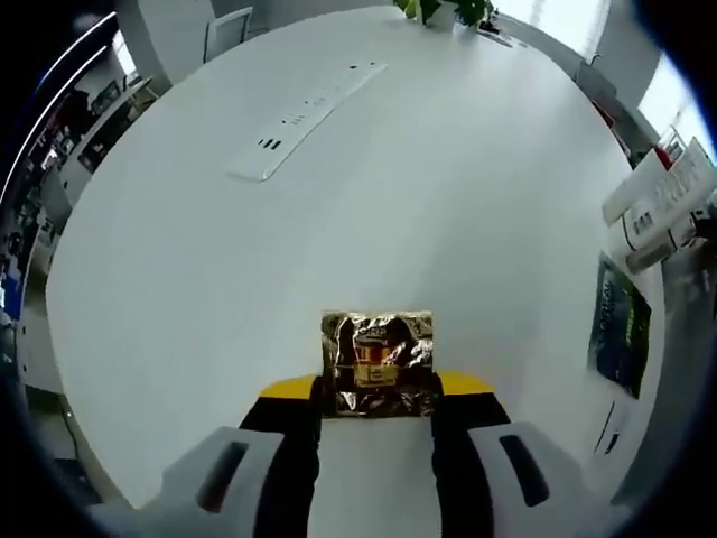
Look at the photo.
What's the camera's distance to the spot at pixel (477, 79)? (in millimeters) 263 mm.
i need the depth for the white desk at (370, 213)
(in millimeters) 160 mm.
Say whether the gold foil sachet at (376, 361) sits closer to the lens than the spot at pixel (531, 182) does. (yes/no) Yes.
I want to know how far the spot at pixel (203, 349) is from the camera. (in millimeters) 126 mm.
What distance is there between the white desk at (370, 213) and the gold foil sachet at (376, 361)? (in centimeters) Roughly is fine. 10 cm.
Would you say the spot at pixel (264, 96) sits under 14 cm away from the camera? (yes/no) No.
